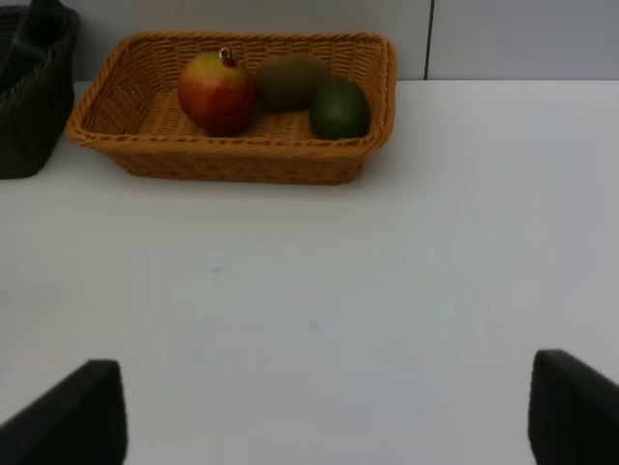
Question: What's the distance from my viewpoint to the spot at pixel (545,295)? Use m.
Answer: That's 0.457 meters.

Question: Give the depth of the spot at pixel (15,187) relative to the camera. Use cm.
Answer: Maybe 58.9 centimeters.

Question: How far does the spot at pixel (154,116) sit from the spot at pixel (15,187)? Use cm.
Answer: My estimate is 15.8 centimeters.

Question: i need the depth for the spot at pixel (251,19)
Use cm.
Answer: The camera is 64.5 centimeters from the spot at pixel (251,19).

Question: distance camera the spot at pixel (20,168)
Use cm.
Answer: Roughly 58.5 centimeters.

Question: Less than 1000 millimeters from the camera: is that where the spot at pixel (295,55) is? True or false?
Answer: true

